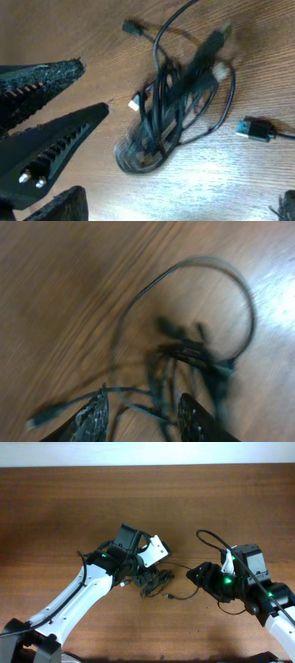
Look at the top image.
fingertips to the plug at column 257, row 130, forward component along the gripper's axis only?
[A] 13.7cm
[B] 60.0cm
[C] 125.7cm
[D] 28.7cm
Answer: A
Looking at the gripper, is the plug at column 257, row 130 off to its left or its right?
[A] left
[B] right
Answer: B
